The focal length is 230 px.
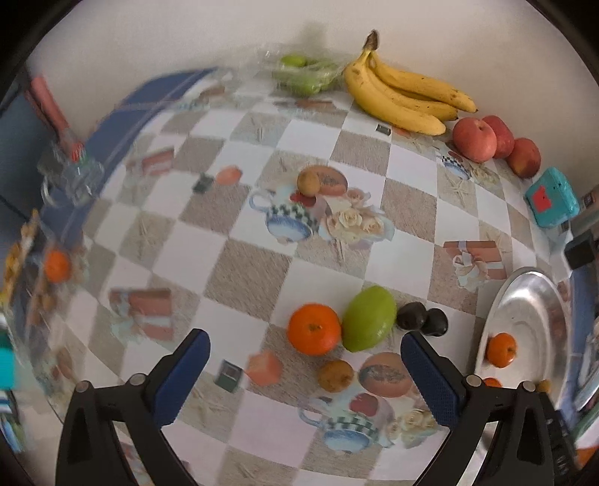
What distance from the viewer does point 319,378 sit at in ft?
0.518

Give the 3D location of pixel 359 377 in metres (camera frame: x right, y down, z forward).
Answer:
(0.047, 0.095, 0.171)

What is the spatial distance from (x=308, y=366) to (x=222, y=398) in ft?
0.262

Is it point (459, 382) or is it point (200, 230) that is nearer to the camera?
point (459, 382)

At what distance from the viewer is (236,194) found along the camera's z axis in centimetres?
22.7

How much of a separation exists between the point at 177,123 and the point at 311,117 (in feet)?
0.673

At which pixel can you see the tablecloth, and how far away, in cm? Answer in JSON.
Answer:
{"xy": [247, 277], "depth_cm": 19.9}

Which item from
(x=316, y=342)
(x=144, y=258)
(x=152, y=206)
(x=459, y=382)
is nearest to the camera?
(x=459, y=382)

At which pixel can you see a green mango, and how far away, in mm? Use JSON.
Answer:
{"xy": [368, 318], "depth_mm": 156}

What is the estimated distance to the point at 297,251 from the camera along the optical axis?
207 mm

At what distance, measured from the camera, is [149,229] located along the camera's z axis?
214mm

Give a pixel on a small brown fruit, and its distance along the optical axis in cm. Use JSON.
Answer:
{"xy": [336, 375], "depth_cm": 15.2}

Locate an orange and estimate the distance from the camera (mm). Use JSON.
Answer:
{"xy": [314, 329], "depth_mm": 153}

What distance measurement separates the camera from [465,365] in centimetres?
17.0

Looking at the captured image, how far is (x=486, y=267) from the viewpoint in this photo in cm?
20.2

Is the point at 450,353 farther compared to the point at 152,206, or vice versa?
the point at 152,206

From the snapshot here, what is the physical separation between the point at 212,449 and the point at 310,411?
0.329ft

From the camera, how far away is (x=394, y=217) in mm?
219

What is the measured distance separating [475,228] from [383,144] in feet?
0.508

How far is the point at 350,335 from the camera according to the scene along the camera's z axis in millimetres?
159

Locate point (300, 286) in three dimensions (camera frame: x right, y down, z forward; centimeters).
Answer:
(-0.3, 2.0, 19.7)
